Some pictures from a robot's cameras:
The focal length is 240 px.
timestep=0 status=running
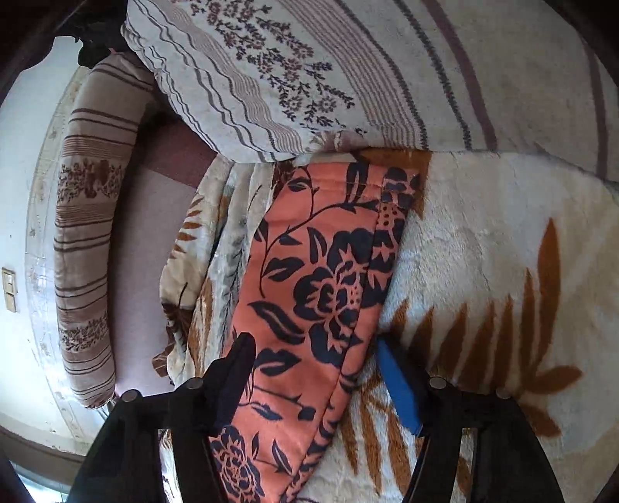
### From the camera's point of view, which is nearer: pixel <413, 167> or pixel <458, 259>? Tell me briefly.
Pixel <458, 259> is in front.

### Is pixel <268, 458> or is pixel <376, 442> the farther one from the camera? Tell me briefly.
Pixel <268, 458> is deeper.

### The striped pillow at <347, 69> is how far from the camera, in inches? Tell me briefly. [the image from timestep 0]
Approximately 3.5 inches.

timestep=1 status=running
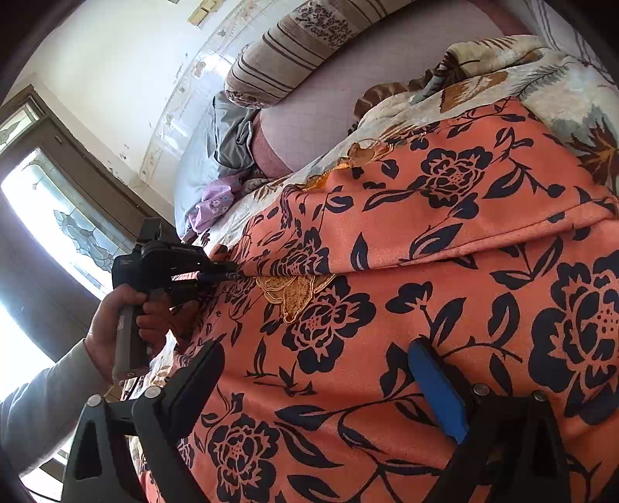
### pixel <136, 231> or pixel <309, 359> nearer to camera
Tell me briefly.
Pixel <309, 359> is closest.

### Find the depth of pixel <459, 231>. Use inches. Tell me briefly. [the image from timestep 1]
About 4.3 inches.

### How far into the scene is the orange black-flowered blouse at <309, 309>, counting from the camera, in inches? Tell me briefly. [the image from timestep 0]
Estimated at 5.2 inches.

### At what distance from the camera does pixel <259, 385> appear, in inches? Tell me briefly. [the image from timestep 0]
It's about 5.4 inches away.

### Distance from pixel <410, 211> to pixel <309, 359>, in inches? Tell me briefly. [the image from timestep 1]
Close to 4.5 inches.

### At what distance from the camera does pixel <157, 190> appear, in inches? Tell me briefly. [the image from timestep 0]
It's 12.9 inches away.

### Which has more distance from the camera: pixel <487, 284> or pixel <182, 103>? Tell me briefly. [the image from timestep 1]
Looks like pixel <182, 103>.

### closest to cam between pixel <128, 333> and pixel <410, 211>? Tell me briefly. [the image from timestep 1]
It's pixel <410, 211>.

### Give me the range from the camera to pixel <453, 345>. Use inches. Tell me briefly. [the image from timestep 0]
About 3.4 inches.

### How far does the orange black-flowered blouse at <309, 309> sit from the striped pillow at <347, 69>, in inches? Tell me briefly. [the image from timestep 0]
~5.3 inches

